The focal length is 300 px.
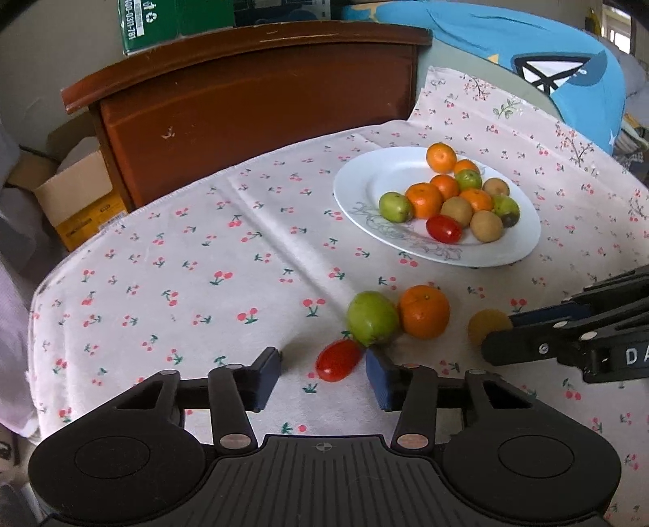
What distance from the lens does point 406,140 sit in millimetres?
383

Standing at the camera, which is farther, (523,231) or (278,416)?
(523,231)

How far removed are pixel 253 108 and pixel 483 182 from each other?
27.4 cm

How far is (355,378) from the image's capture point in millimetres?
163

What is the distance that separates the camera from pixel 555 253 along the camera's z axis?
0.734 ft

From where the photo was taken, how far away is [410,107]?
43.3cm

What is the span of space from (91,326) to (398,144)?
406mm

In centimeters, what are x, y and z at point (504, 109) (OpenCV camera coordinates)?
(24.5, -23.3, 31.2)

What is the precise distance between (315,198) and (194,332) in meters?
0.170

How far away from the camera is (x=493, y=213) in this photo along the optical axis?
0.219 meters

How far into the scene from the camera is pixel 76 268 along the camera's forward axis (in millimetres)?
230

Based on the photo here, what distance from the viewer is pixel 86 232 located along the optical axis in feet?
1.213

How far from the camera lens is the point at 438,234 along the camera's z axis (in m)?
0.221

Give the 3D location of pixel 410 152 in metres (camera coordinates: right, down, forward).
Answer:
(0.101, -0.152, 0.329)

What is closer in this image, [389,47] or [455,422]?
[455,422]

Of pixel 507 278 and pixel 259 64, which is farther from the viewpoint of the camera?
pixel 259 64

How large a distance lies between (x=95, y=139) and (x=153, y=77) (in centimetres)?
34.5

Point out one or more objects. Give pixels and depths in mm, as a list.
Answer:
- brown kiwi (488,326): 153 mm
- white plate (523,247): 213 mm
- green fruit (372,318): 161 mm
- blue cushion (527,72): 254 mm
- cardboard box (77,194): 318 mm
- orange (424,311): 165 mm
